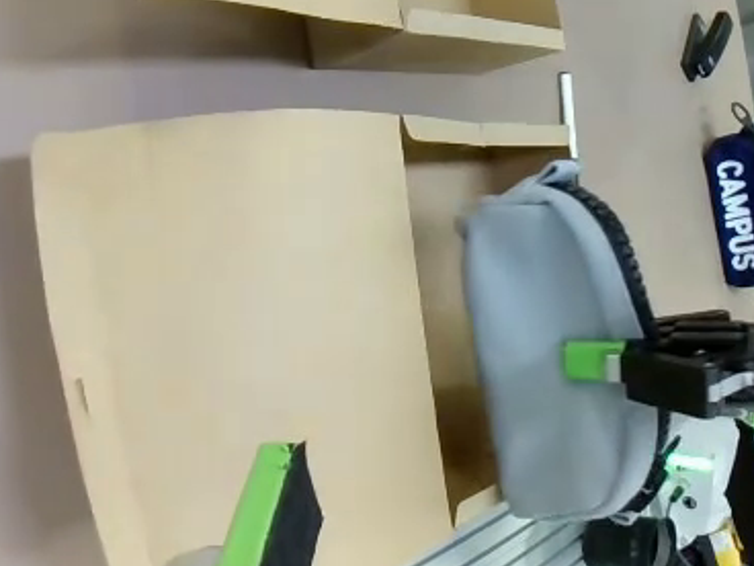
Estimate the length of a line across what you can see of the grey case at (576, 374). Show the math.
True span ≈ 21.2 cm
Edges: (538, 172), (604, 517)
Span in pixels = sqrt((604 - 538)^2 + (517 - 172)^2) = 351 px
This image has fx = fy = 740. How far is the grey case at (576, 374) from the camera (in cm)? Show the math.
Distance from the camera = focal length * true span / span in pixels = 740 * 21.2 / 351 = 44.7 cm
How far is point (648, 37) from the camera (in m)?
0.871
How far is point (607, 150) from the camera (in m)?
0.765
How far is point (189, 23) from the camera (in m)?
0.401
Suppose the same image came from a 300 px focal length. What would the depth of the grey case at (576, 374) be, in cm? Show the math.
Distance from the camera = focal length * true span / span in pixels = 300 * 21.2 / 351 = 18.1 cm
